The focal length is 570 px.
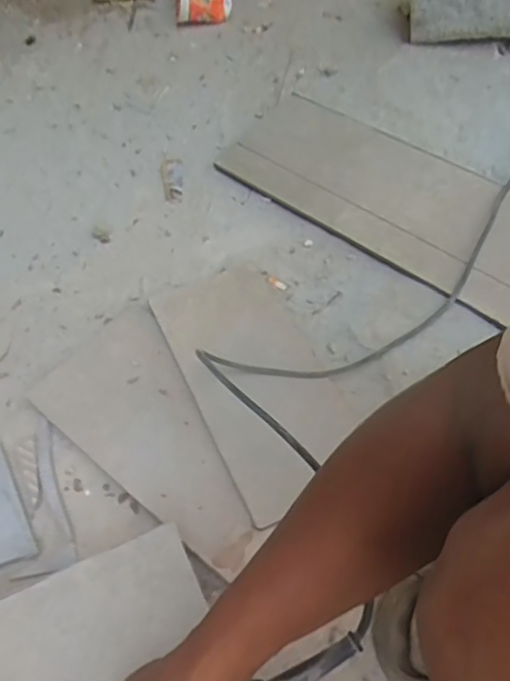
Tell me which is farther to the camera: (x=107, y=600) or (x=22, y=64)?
(x=22, y=64)

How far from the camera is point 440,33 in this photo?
3.064 ft

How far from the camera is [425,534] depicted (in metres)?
0.294

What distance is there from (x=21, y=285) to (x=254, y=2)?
2.440 feet

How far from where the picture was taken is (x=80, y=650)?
43.7cm

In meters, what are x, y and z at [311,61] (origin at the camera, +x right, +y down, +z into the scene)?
(0.094, -0.470, 0.986)

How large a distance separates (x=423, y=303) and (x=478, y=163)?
8.81 inches

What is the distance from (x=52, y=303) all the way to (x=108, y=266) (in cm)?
9.0

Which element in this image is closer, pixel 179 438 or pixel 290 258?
pixel 179 438

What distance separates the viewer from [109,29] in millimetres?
1088

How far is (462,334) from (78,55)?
0.857 m

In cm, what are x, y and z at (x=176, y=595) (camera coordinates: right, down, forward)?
(-6.4, 20.8, 45.3)

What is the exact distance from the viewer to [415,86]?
87.4cm

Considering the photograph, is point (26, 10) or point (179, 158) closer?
point (179, 158)

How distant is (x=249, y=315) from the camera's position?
0.694 meters

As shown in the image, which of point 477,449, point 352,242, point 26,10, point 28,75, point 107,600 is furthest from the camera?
point 26,10

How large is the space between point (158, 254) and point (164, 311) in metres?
0.118

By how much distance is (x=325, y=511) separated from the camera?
301 millimetres

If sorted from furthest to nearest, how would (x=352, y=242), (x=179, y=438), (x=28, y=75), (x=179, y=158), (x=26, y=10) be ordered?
1. (x=26, y=10)
2. (x=28, y=75)
3. (x=179, y=158)
4. (x=352, y=242)
5. (x=179, y=438)

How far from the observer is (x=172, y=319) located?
0.689 meters

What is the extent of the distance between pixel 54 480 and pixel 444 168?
62.1cm

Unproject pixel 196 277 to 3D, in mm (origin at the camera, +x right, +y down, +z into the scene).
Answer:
(-76, -81, 743)

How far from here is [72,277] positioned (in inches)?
29.83
